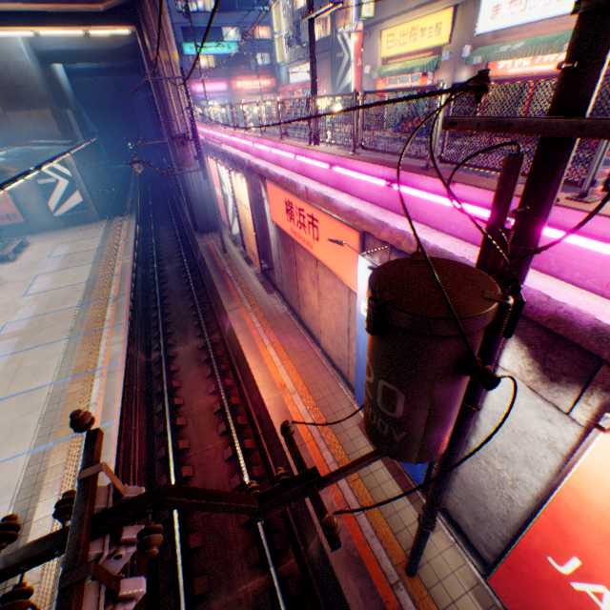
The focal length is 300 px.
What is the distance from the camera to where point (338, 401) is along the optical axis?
10008 millimetres

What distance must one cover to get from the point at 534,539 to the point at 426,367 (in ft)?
12.9

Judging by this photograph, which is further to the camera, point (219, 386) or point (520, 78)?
point (219, 386)

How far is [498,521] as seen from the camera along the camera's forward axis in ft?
18.0

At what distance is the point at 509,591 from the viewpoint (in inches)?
185

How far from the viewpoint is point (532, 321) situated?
381cm

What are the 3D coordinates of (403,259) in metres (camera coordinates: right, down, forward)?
(0.78, -0.36, 2.42)

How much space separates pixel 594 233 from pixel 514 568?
477 centimetres

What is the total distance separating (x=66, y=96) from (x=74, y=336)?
30796mm

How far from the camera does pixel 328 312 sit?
10180 millimetres

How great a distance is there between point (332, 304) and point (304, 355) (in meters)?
3.10

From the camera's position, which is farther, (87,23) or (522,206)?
(87,23)

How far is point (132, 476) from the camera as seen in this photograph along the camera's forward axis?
9.10 m

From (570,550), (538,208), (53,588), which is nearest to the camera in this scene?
(538,208)

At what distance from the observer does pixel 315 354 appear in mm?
11945

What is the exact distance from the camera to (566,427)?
151 inches

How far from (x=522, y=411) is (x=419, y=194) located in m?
3.64

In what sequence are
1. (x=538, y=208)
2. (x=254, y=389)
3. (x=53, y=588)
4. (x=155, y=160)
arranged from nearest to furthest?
(x=538, y=208) < (x=53, y=588) < (x=254, y=389) < (x=155, y=160)

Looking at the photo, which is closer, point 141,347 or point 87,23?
point 141,347

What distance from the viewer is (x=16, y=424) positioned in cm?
1015

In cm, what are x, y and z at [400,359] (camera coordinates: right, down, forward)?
(65, 37, 208)

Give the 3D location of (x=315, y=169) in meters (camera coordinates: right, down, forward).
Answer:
(0.29, -3.92, 8.81)

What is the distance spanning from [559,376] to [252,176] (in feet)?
44.3
